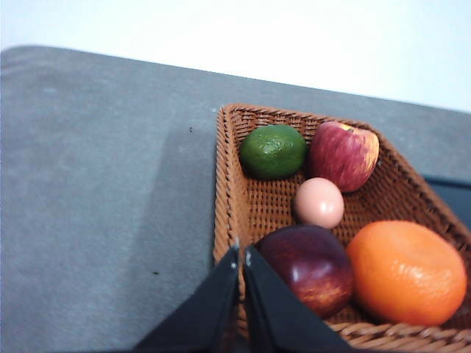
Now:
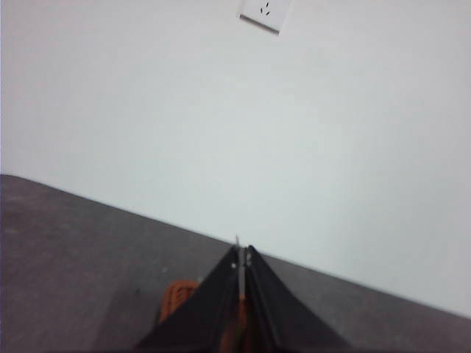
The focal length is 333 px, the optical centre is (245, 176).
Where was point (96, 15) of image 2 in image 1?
out of view
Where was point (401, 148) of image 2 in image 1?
out of view
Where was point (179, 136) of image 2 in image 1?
out of view
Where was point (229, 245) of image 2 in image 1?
[278, 85]
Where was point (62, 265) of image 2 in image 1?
[109, 113]
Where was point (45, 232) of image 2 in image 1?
[84, 88]
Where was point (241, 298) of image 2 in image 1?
on the gripper
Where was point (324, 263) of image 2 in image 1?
[386, 88]
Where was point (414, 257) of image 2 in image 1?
out of view
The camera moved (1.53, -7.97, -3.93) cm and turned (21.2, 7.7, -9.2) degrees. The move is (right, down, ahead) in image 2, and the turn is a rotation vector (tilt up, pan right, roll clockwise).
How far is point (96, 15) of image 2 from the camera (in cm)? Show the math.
Match in image 1: out of view, so can't triangulate
Estimated depth ≈ 64.3 cm
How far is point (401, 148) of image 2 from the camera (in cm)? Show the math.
Match in image 1: out of view, so can't triangulate
Estimated depth ≈ 76.9 cm
